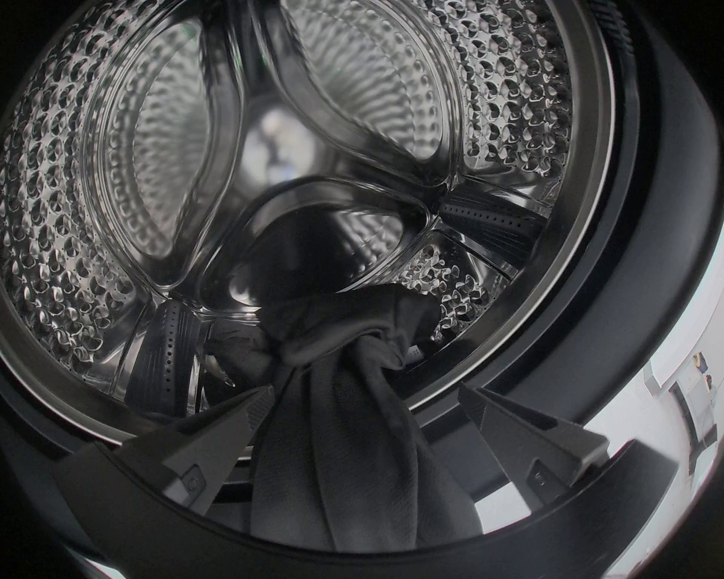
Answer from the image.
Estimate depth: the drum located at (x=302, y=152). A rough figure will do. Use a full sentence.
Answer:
Relative to the camera, the drum located at (x=302, y=152) sits at a depth of 0.17m.
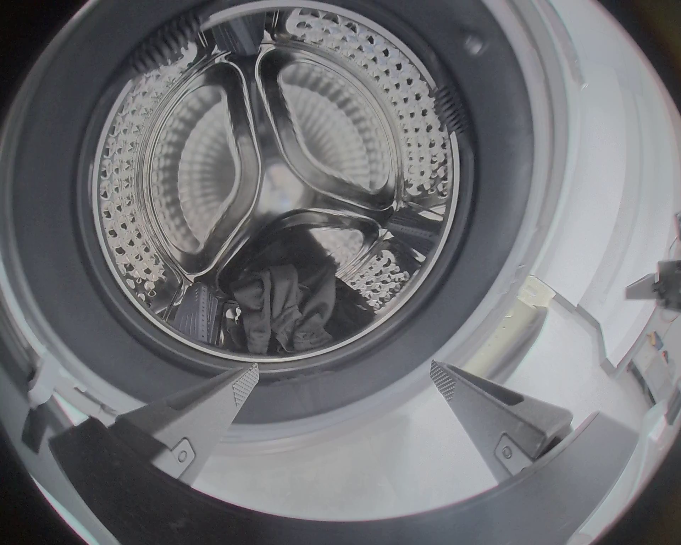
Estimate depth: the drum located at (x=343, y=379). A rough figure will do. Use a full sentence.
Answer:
Relative to the camera, the drum located at (x=343, y=379) sits at a depth of 0.19m.
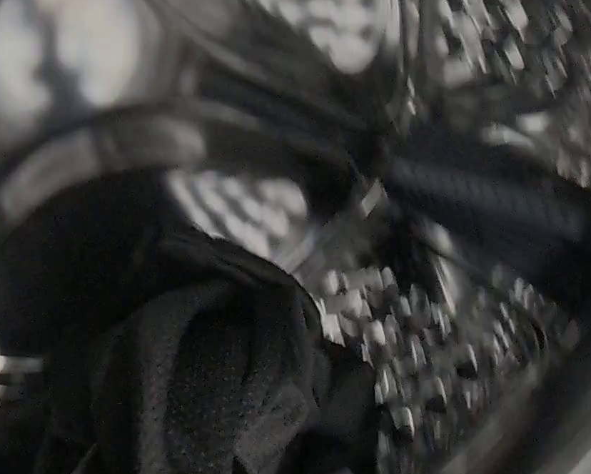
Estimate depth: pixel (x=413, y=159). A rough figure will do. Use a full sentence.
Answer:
Relative to the camera, pixel (x=413, y=159) sits at a depth of 0.26m.
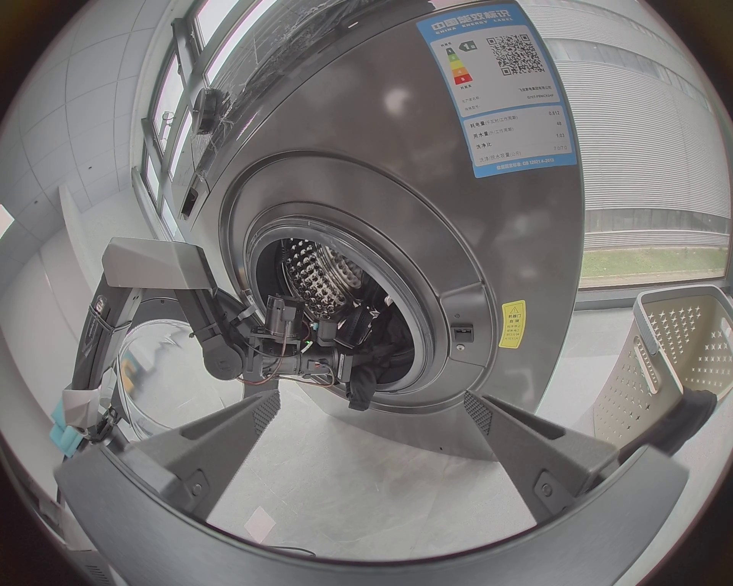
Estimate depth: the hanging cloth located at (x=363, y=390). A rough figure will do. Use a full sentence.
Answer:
Relative to the camera, the hanging cloth located at (x=363, y=390) sits at a depth of 0.31m.
